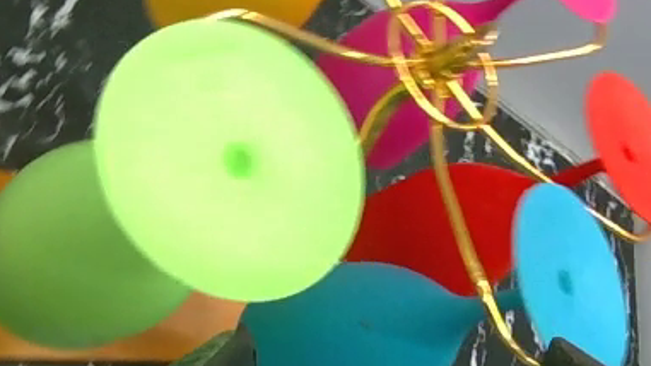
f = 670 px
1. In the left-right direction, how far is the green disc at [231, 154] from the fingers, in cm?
4.3 cm left.
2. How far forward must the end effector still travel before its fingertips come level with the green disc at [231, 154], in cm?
5.1 cm.
